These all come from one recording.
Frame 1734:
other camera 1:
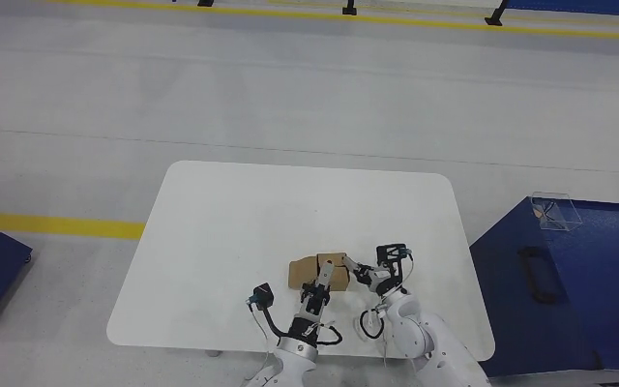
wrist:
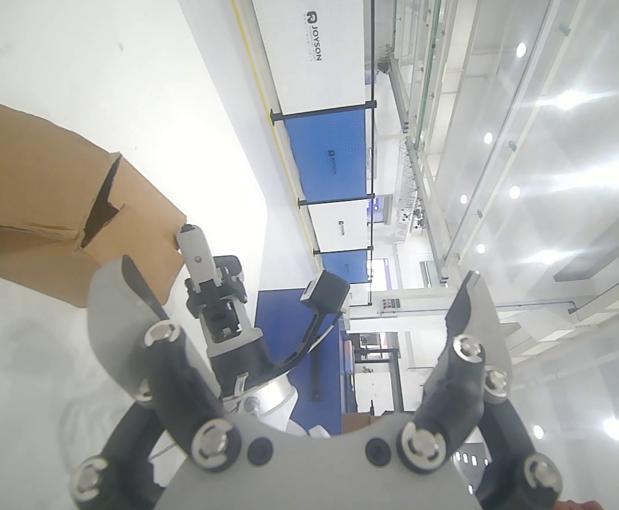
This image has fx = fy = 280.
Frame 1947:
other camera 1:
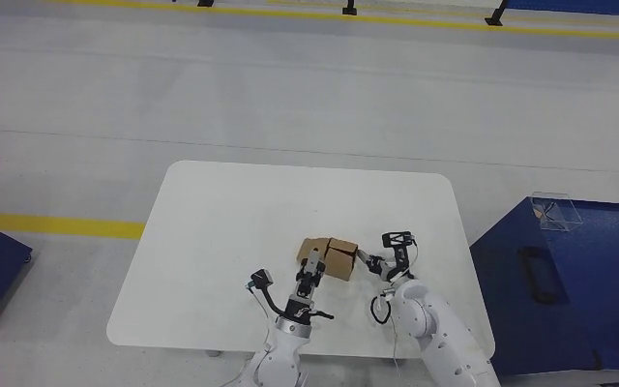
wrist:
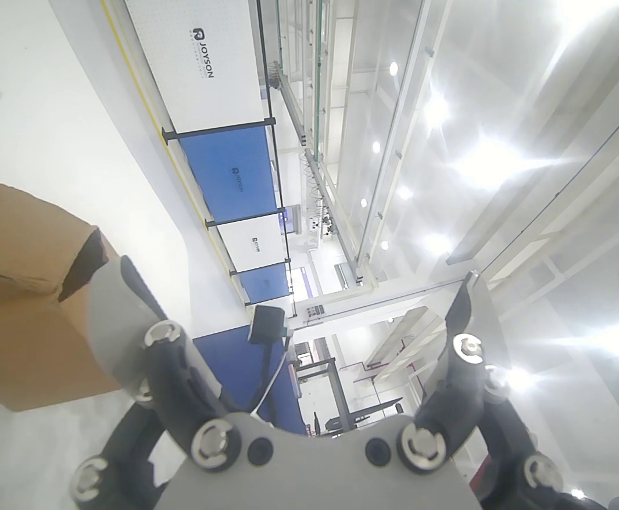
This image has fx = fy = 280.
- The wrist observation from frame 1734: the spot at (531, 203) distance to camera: 14.9 ft
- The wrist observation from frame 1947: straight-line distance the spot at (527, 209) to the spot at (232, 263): 16.6 ft
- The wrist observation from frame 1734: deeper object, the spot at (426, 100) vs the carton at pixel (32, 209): The spot at (426, 100)
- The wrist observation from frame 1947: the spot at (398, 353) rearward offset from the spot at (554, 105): 13.9 ft
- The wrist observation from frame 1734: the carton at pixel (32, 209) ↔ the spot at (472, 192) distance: 20.8 ft
